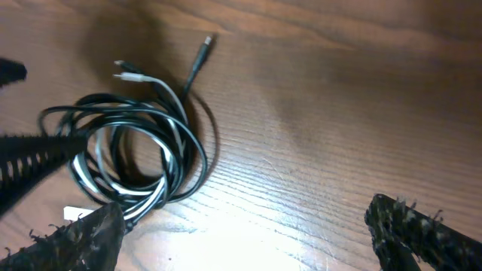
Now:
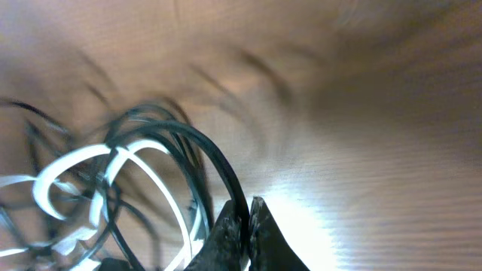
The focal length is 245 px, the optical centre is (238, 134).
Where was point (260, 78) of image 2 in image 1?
[419, 30]
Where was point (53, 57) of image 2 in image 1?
out of view
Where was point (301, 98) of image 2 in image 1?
[459, 66]
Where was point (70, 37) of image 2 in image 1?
out of view
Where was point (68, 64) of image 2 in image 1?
out of view
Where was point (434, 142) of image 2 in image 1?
out of view
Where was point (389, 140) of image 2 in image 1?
out of view
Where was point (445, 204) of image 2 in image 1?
out of view
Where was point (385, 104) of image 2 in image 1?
out of view
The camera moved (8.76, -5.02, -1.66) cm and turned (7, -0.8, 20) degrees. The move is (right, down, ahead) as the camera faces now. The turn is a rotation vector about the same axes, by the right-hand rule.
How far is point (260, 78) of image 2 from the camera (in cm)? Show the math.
Same point in image 1: (419, 30)
Lens distortion: small
Corrected for the turn = (419, 30) rotated by (-7, 0.8, -20) degrees = (374, 10)
Parallax in x = 374 − 260 = 114 px
Pixels from centre = 374 − 238 = 136 px
Depth = (focal length × move right − pixels from centre × move ahead) / parallax = (245 × 8.76 − 136 × (-1.66)) / 114 = (2146.2 − (-225.76)) / 114 = 2371.96 / 114 = 20.8 cm
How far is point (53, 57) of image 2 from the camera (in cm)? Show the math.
Same point in image 1: out of view, so can't triangulate
Estimated depth ≈ 27.4 cm
